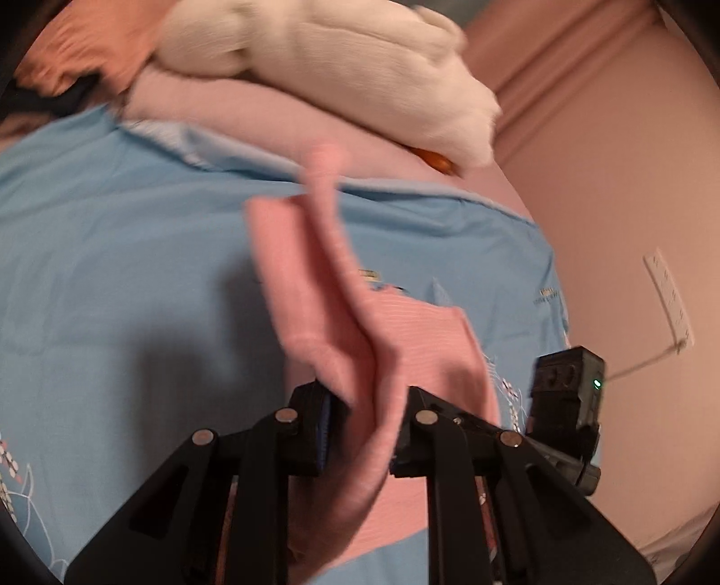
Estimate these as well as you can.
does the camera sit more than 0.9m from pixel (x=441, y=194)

Nope.

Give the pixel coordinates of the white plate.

Not in frame.

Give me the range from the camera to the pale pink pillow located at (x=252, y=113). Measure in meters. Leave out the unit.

0.253

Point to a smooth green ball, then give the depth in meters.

Not found.

